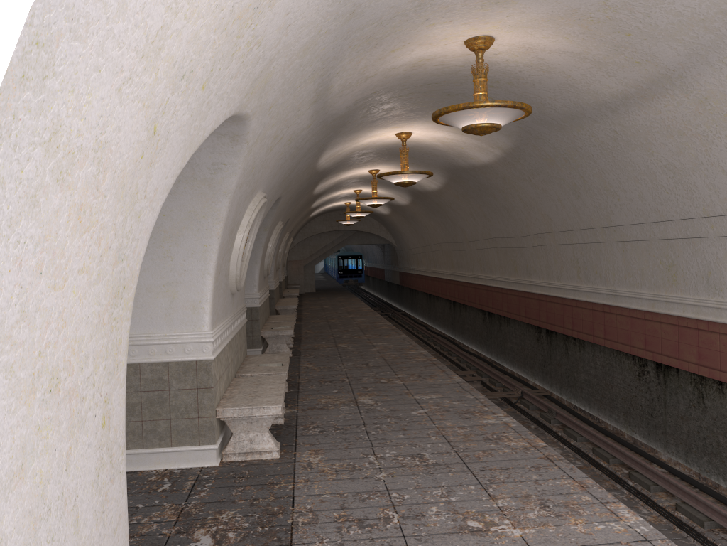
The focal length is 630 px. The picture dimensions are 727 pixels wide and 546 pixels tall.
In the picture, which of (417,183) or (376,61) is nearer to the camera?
(376,61)

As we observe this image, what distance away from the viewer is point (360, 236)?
32.9 meters

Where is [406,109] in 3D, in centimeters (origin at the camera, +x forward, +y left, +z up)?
(930, -63, 241)

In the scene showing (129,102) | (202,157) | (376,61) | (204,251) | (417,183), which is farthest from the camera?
(417,183)

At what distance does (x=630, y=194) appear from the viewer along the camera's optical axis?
838 centimetres

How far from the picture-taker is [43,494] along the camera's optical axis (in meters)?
2.06

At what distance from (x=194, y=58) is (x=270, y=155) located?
3.72 meters

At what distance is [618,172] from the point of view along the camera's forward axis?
833cm

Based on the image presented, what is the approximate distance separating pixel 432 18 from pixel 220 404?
4010 millimetres

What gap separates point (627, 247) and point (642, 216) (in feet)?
2.49

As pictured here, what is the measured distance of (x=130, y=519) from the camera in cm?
462

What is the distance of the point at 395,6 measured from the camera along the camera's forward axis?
480 cm

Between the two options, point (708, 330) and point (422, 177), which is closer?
point (708, 330)

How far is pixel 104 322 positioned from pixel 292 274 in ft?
96.3

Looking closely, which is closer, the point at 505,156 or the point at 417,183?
the point at 505,156

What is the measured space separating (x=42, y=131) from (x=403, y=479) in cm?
431

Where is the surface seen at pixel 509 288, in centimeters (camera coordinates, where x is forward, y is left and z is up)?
(1451, -336, -35)

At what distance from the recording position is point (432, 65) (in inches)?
280

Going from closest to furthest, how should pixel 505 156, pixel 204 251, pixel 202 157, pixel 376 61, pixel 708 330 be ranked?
pixel 202 157
pixel 204 251
pixel 376 61
pixel 708 330
pixel 505 156

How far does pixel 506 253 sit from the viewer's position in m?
14.5

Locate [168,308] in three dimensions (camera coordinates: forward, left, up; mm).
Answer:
(5690, 1761, -324)

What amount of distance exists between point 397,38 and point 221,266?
8.82 ft

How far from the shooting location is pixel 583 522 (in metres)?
4.31
